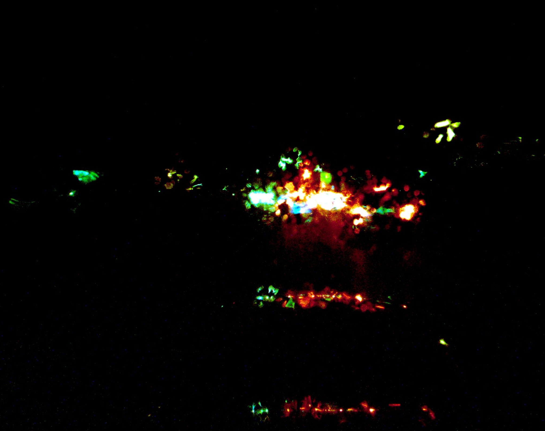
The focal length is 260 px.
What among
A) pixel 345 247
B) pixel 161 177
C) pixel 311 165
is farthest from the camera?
pixel 311 165

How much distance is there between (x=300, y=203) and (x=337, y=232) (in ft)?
15.5

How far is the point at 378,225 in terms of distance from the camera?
7826 millimetres

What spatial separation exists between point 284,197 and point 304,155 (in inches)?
1386

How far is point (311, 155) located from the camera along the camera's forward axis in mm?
59959

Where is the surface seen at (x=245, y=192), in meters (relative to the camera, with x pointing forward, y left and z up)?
(54.37, 5.30, 4.68)

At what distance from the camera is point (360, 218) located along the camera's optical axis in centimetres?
796

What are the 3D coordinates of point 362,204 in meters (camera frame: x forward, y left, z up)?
(7.94, -2.85, 0.33)

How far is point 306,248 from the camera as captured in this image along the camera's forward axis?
728 centimetres

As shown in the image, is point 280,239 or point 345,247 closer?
point 345,247

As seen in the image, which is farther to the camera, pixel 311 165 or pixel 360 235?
pixel 311 165

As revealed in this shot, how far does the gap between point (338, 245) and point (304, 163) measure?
180 feet

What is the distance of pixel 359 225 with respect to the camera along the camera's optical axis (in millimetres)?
7983

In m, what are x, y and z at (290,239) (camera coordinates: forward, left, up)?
(8.67, -0.62, -0.78)

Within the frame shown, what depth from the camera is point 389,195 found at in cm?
775

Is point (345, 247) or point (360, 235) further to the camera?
point (360, 235)

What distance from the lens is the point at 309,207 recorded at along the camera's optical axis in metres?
14.4

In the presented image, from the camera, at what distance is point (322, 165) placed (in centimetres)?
6000

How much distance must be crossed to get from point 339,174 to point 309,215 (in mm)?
48082

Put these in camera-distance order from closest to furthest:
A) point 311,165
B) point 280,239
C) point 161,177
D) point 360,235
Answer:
1. point 360,235
2. point 280,239
3. point 161,177
4. point 311,165

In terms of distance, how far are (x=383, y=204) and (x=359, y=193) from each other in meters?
0.80

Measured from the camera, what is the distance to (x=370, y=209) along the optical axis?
7.89 m

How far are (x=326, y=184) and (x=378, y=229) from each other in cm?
5410
